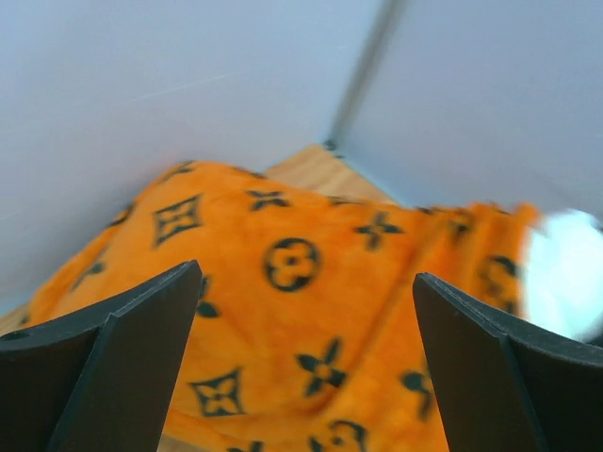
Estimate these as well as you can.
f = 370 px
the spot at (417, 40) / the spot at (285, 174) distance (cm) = 36.1
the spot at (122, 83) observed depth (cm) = 38.3
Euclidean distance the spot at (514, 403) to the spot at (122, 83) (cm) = 43.2
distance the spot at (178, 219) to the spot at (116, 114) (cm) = 14.4
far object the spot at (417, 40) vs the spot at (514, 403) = spot at (417, 40)
